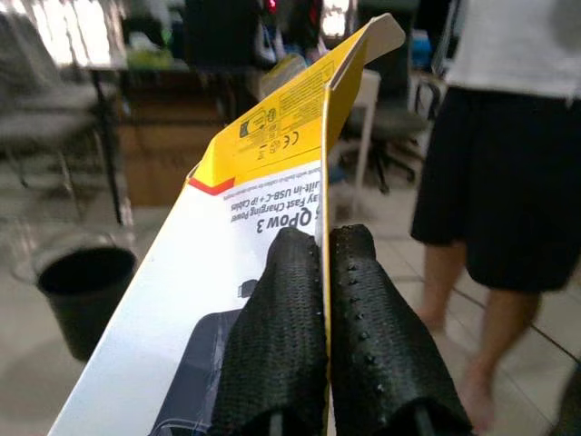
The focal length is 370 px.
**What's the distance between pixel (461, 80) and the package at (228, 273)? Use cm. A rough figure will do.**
80 cm

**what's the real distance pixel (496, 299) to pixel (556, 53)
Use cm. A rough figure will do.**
51 cm

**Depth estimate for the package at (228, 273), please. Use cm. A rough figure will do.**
13 cm

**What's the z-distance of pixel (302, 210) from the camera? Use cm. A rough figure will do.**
12 cm

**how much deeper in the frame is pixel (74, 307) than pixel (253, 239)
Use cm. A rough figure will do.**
73 cm

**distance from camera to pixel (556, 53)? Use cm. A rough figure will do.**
63 cm

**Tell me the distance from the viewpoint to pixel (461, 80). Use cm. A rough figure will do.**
77 cm

